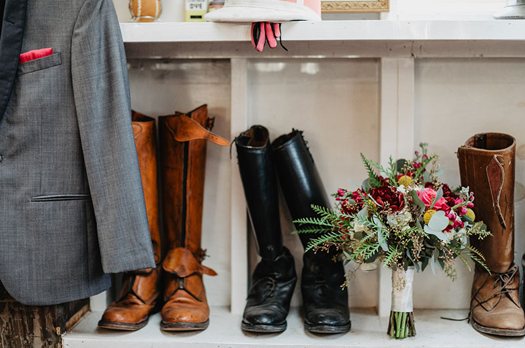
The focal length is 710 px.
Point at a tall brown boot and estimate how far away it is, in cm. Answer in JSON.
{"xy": [184, 217], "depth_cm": 155.7}
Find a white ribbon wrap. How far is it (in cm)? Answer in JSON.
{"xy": [405, 291], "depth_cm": 141.5}
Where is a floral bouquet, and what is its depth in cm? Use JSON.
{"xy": [400, 226], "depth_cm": 133.0}
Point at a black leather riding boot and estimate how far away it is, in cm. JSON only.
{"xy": [266, 236], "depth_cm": 151.5}
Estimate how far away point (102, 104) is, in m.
1.374
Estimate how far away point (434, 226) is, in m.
1.320
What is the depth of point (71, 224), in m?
1.391
